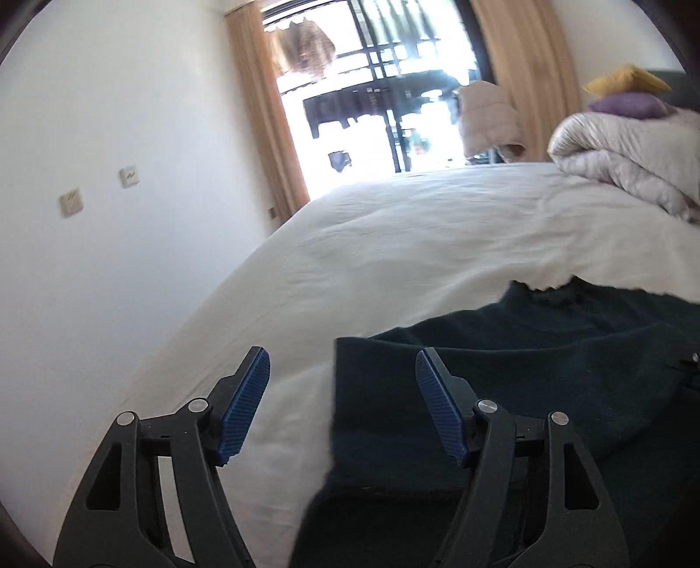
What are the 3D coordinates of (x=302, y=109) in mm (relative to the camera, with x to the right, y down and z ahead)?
(-505, -2216, 2912)

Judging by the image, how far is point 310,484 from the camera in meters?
0.18

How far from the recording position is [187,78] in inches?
49.16

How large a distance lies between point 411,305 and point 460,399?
0.948 ft

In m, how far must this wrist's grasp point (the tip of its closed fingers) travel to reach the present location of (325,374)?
0.17

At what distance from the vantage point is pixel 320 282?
0.47m

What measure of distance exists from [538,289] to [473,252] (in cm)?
16.3

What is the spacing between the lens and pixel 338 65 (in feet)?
8.10

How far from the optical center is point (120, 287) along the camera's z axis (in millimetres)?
987

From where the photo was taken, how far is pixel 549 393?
16.5 cm

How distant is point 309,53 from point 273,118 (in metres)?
1.17

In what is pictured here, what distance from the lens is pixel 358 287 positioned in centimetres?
43.1

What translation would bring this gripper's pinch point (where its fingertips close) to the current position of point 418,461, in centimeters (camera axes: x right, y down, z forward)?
(5.6, 9.5, 3.3)

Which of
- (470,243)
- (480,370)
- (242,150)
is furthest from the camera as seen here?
(242,150)

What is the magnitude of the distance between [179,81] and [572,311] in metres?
2.15

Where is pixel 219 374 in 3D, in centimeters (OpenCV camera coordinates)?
(-16.0, 11.7, 31.6)

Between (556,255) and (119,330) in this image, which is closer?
(556,255)

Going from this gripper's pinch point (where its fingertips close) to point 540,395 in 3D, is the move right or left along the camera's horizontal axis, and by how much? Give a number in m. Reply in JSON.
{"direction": "right", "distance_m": 0.165}

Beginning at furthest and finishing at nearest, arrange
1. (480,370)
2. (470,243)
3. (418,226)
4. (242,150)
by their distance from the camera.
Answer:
(242,150), (418,226), (470,243), (480,370)

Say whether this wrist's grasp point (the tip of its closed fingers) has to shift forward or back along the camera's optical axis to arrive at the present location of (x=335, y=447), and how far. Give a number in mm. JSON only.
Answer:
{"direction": "forward", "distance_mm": 63}

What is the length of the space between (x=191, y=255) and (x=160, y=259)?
0.26m

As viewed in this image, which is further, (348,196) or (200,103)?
(200,103)

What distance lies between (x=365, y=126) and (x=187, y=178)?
2.33 m

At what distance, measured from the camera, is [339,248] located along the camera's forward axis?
0.60 meters

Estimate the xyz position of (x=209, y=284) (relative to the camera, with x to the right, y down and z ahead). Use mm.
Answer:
(-892, 2, 1681)

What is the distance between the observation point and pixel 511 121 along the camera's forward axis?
153.8 cm

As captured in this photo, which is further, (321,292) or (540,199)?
(540,199)
